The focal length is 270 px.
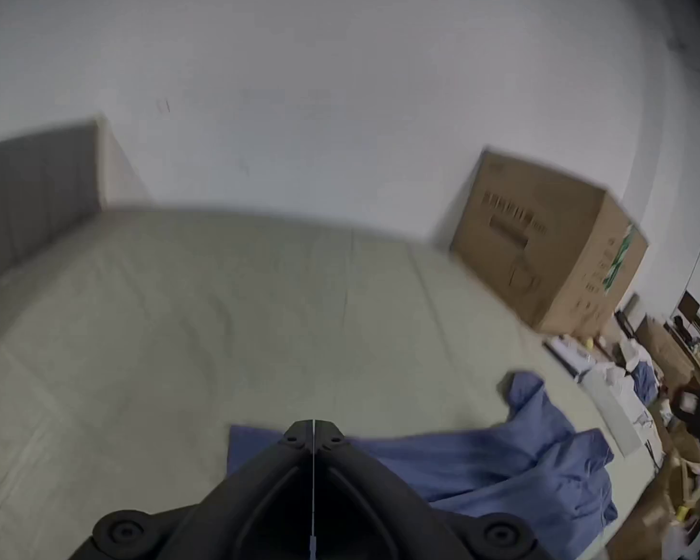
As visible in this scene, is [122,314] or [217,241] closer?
[122,314]

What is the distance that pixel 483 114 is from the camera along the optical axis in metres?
0.933

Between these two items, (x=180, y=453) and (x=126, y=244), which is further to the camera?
(x=126, y=244)

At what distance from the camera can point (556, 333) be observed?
0.724m

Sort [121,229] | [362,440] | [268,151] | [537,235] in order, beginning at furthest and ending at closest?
1. [268,151]
2. [537,235]
3. [121,229]
4. [362,440]

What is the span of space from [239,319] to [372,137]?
0.816m

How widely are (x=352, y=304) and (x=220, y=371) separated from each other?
310 mm

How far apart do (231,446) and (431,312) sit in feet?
1.705

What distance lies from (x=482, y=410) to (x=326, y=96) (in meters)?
1.000

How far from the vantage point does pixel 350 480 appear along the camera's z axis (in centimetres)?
6.5

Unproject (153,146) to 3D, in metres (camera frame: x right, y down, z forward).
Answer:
(-0.694, -0.515, 0.748)

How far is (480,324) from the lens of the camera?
2.168 ft

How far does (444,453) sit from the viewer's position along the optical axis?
30.3 cm

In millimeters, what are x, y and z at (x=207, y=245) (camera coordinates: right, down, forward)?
(-370, -97, 651)

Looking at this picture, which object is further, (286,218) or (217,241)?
(286,218)

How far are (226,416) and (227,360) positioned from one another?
9.6 centimetres

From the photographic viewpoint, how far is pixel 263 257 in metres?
0.660

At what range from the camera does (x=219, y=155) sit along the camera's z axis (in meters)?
0.838

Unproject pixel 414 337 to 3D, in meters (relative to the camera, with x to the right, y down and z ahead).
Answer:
(0.130, 0.112, 0.531)

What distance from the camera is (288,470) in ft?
0.222

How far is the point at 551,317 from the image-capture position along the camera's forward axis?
2.248 feet

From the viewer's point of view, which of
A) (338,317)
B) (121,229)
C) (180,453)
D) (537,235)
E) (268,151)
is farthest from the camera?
(268,151)

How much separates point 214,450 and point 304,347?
0.219 m
